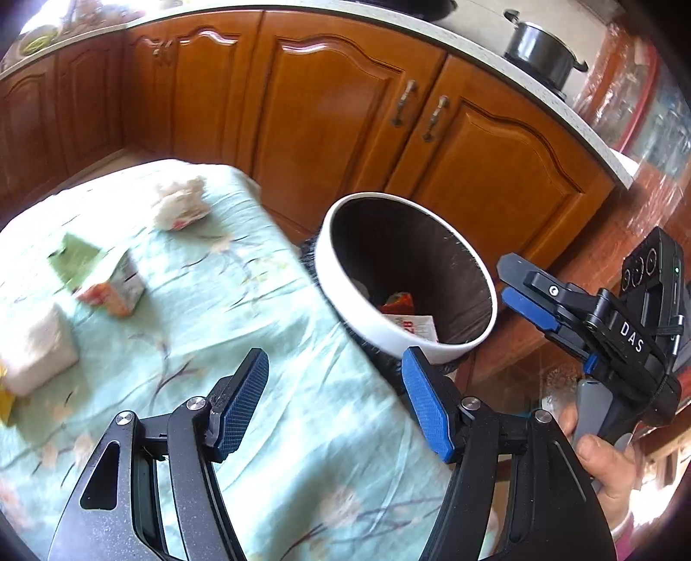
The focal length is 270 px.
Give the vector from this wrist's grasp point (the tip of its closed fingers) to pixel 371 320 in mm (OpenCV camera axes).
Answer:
(28, -8, 60)

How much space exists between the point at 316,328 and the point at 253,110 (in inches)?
26.44

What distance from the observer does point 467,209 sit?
0.532m

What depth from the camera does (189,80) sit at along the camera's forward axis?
588mm

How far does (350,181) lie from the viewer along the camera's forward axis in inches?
24.50

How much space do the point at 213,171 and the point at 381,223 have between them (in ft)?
0.725

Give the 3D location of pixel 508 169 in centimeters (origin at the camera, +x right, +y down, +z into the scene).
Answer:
(36.3, -23.6, 42.8)

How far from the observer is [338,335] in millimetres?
200

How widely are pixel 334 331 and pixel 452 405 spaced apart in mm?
133

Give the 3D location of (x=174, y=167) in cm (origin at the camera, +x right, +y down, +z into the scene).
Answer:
(-26.6, -19.5, 36.0)

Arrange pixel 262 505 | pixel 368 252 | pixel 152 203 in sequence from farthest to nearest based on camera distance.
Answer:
1. pixel 368 252
2. pixel 152 203
3. pixel 262 505

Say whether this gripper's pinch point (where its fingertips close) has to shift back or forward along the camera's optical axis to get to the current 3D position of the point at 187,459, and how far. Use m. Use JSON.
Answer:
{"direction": "back", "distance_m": 0.080}

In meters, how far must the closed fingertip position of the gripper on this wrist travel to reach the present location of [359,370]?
0.068

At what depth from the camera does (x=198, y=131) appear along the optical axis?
71.9 cm

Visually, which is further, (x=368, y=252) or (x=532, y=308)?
(x=368, y=252)

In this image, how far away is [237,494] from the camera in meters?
0.112

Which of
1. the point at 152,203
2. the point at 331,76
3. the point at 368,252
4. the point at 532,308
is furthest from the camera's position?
the point at 331,76

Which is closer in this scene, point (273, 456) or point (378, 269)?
point (273, 456)

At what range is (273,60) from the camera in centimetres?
47.4

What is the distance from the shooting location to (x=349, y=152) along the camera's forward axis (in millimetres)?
574

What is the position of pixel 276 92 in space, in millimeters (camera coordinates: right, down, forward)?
(-143, -482, 537)

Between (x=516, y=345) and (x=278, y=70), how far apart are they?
3.080 ft

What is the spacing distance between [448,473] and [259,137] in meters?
0.799

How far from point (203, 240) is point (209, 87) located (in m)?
0.715

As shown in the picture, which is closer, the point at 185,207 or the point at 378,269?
the point at 185,207

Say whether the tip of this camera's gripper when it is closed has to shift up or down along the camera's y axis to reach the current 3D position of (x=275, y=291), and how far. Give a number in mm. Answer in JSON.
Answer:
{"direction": "up", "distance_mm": 29}

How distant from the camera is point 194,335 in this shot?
0.169 m
